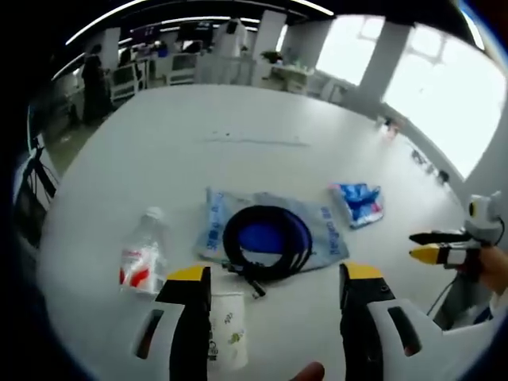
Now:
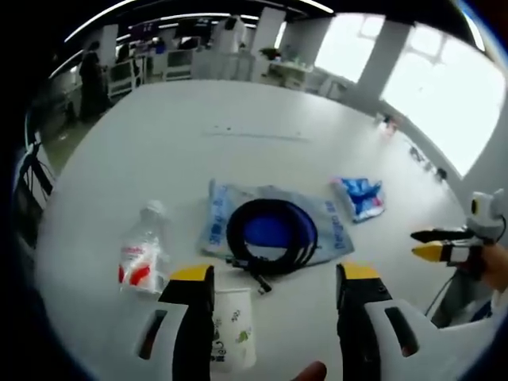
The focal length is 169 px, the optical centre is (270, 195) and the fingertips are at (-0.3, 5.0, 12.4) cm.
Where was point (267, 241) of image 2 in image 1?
[262, 247]
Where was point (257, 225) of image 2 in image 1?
[252, 231]
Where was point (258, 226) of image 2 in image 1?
[253, 233]
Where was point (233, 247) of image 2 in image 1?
[229, 252]
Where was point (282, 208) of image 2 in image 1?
[277, 215]
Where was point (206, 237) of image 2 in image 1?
[203, 243]
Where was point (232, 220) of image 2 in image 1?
[228, 226]
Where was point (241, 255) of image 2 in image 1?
[236, 260]
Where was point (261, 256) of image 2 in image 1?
[256, 262]
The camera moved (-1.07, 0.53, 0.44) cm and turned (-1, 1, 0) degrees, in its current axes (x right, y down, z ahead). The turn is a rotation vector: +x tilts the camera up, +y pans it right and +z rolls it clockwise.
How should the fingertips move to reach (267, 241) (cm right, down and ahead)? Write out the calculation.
Match in image 1: (262, 247)
Lens distortion: small
Corrected for the turn = (262, 247) rotated by (1, -1, 0) degrees = (259, 244)
Parallax in x = 259 − 267 = -8 px, too small to triangulate
Depth by eye ≈ 21.9 cm
Right of the camera ≈ -0.4 cm
Down from the camera ≈ 6.2 cm
Offset = (right, down, depth) − fingertips = (-0.4, 6.2, 21.9) − (-0.3, 5.0, 12.4) = (-0.1, 1.2, 9.5) cm
Between the fingers? no
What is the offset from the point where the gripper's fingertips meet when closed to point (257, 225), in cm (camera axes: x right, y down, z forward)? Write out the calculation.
Match in image 1: (252, 231)
Lens distortion: small
Corrected for the turn = (252, 231) rotated by (1, -1, 0) degrees = (249, 228)
Parallax in x = 249 − 257 = -8 px, too small to triangulate
Depth by eye ≈ 23.0 cm
Right of the camera = (x − centre x) × depth ÷ focal length = (257 − 270) × 23.0 ÷ 169 = -1.8 cm
Down from the camera = (y − centre y) × depth ÷ focal length = (225 − 195) × 23.0 ÷ 169 = 4.1 cm
Offset = (right, down, depth) − fingertips = (-1.8, 4.1, 23.0) − (-0.3, 5.0, 12.4) = (-1.5, -0.9, 10.6) cm
Between the fingers? no
